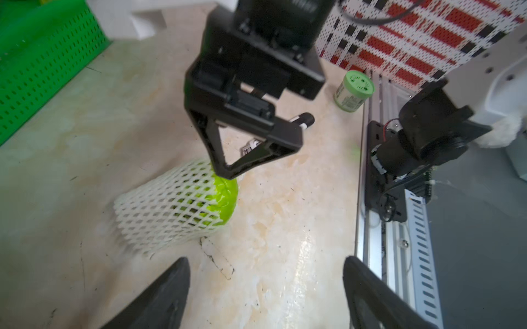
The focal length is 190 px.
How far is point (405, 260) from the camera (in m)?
0.274
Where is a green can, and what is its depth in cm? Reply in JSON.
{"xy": [355, 89], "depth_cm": 37.1}
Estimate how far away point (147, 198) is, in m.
0.194
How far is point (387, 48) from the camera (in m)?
0.481
